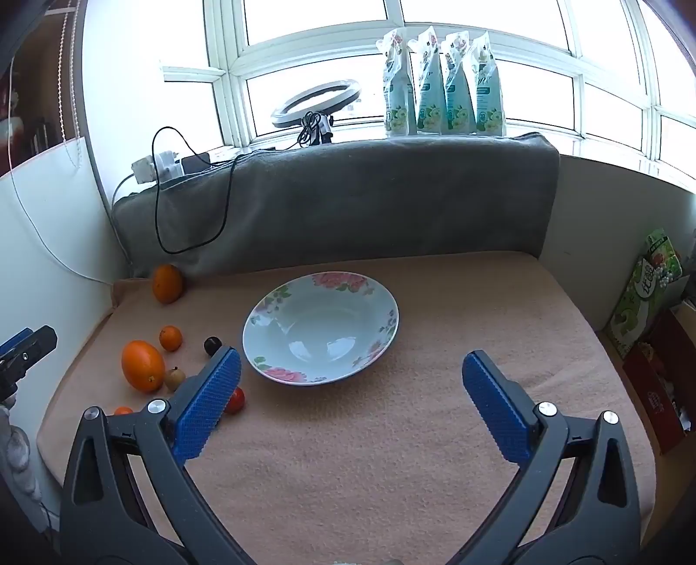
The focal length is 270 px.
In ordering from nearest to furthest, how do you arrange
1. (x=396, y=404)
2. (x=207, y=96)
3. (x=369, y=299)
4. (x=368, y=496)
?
(x=368, y=496), (x=396, y=404), (x=369, y=299), (x=207, y=96)

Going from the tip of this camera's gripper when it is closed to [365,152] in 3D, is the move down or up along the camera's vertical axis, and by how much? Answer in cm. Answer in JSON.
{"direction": "up", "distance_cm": 19.4}

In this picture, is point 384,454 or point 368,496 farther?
point 384,454

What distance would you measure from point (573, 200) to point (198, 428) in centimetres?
52.6

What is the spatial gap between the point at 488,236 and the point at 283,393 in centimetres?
35.8

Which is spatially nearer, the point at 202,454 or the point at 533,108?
the point at 202,454

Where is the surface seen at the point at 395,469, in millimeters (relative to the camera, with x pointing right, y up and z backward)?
(37, -156, -171)

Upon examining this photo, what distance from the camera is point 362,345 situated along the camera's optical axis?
279 millimetres

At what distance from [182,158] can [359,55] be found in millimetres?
848

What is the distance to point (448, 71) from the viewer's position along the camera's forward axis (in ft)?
1.251

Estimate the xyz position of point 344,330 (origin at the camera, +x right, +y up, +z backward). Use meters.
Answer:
(-0.006, -0.066, -0.309)

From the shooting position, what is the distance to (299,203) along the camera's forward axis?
0.353 metres

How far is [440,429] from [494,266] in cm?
26.6

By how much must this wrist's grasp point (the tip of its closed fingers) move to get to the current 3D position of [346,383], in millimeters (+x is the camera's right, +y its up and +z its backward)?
(-5, -73, -125)

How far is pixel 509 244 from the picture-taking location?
0.377 m

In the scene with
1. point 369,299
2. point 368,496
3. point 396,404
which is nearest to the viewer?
point 368,496

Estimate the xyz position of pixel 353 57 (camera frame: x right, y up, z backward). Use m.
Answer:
(0.014, 0.873, -0.818)

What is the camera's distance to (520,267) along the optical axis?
352 millimetres

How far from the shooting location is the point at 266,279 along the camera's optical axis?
41.8cm

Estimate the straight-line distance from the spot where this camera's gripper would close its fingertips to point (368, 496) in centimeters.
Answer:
13.8

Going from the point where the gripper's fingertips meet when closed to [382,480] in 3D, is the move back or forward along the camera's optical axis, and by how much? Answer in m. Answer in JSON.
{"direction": "forward", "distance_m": 0.035}

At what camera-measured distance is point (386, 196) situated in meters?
0.349

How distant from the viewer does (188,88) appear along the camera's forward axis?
670 millimetres

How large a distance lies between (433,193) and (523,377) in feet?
0.842

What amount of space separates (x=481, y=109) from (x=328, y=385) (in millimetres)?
547

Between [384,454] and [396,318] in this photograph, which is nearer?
[384,454]

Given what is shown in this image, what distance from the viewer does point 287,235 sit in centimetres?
38.0
